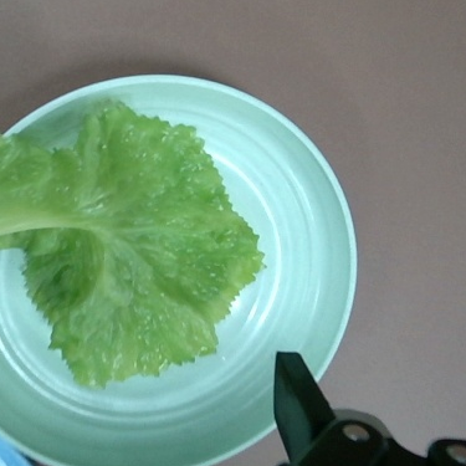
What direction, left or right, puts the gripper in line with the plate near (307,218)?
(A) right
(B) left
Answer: (A) right
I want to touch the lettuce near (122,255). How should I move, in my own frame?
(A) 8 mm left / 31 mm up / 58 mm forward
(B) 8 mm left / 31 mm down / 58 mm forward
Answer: (A) 8 mm left / 31 mm up / 58 mm forward
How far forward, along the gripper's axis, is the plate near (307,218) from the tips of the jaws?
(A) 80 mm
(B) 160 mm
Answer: (A) 80 mm
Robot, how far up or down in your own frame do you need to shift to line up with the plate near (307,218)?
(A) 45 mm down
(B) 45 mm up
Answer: (B) 45 mm up
